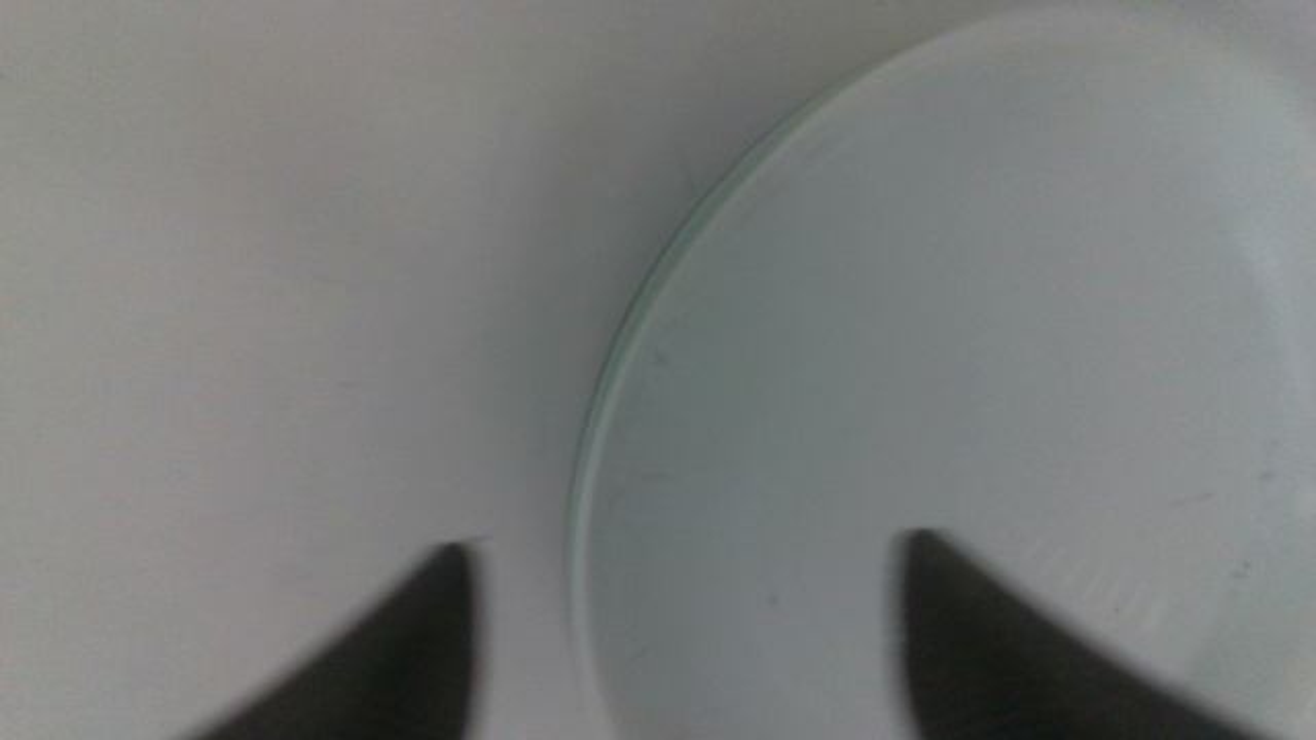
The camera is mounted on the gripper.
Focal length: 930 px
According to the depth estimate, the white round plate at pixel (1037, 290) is 20 cm from the camera.
